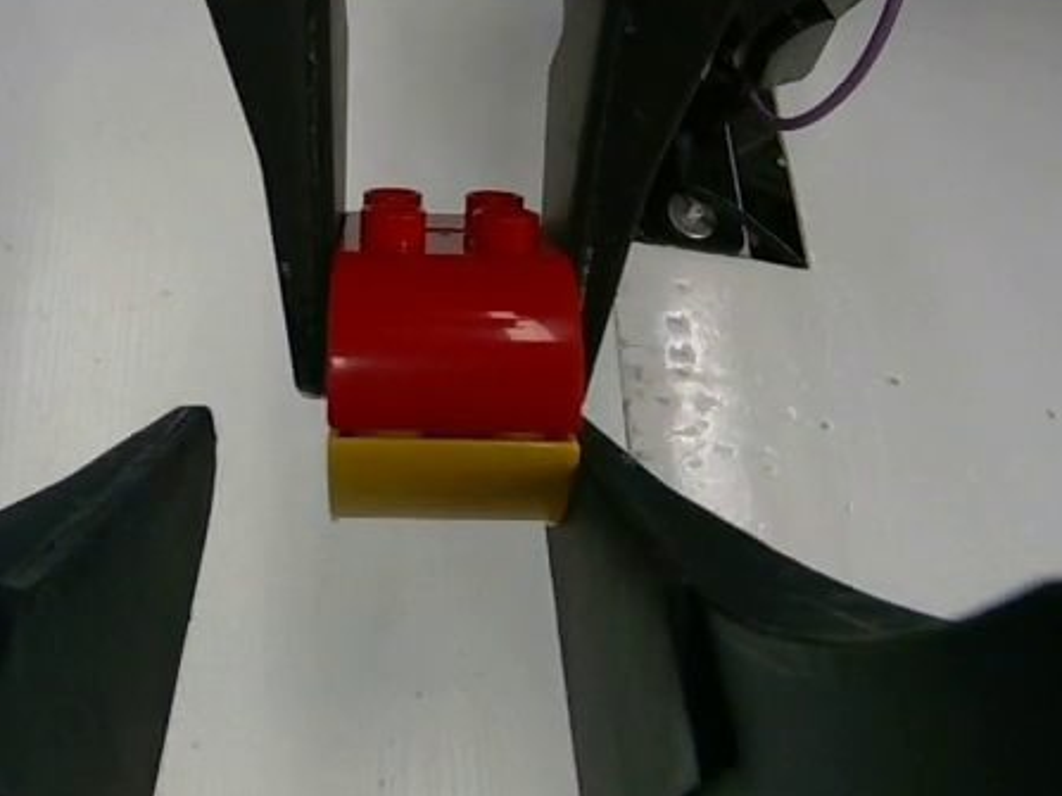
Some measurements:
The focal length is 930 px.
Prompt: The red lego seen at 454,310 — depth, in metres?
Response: 0.118

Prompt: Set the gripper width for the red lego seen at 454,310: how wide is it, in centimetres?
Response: 3.2

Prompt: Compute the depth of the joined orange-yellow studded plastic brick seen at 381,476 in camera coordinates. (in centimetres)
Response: 11.7

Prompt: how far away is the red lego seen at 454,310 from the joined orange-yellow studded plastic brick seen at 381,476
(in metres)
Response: 0.023

